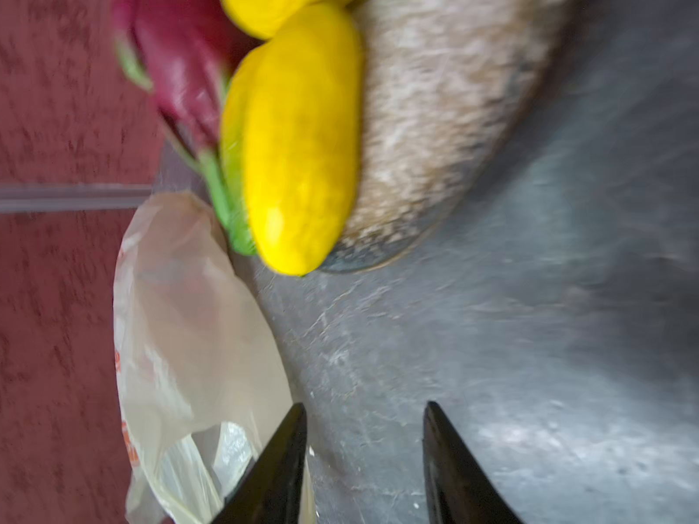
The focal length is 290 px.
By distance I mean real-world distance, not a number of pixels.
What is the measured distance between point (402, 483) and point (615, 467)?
12.6 centimetres

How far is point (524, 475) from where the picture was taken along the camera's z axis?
12.9 centimetres

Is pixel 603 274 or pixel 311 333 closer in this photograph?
pixel 603 274

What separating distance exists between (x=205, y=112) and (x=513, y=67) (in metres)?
0.185

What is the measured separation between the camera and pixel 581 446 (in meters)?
0.110

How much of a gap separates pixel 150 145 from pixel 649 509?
0.768m

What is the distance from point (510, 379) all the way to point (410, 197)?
87 millimetres

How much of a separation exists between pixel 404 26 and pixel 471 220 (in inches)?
3.42

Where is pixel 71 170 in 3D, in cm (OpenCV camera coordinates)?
(-55.8, -17.1, 60.9)

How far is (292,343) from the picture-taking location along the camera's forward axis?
0.905 ft

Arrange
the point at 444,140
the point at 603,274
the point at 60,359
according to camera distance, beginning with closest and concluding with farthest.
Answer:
the point at 603,274, the point at 444,140, the point at 60,359

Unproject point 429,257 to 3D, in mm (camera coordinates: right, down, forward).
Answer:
(41, -2, 149)

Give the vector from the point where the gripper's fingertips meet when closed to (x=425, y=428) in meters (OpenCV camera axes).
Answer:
(0.022, 0.005, 0.006)

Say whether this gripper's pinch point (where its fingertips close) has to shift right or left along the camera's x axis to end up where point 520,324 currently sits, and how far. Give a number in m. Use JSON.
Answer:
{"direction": "right", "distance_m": 0.067}

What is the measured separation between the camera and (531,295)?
11.5 centimetres

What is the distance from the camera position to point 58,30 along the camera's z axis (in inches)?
14.17

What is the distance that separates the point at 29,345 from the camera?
58.1 centimetres

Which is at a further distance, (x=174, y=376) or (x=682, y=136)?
(x=174, y=376)

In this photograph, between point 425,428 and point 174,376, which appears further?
point 174,376

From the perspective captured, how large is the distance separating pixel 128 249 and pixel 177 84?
0.194 m

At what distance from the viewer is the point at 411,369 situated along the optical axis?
169 mm

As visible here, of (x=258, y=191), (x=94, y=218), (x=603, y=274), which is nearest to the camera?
(x=603, y=274)

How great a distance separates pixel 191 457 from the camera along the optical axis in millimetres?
246

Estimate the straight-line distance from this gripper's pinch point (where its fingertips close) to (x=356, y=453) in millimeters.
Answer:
155

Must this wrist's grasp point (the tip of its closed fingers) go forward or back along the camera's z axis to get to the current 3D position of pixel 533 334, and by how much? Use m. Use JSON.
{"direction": "forward", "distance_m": 0.020}

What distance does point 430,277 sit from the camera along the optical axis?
15.0 centimetres

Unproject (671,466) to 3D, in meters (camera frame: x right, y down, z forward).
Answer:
(0.103, 0.061, 0.091)
